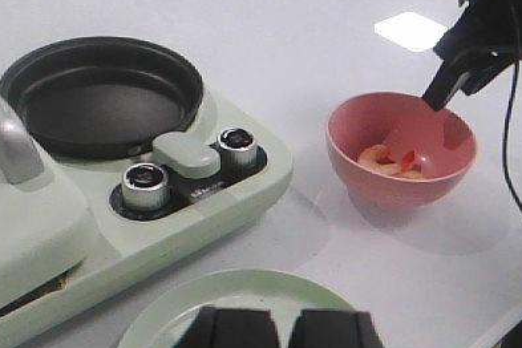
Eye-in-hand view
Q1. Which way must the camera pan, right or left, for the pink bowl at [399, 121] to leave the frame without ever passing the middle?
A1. left

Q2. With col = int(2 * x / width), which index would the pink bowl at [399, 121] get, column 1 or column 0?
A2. column 1

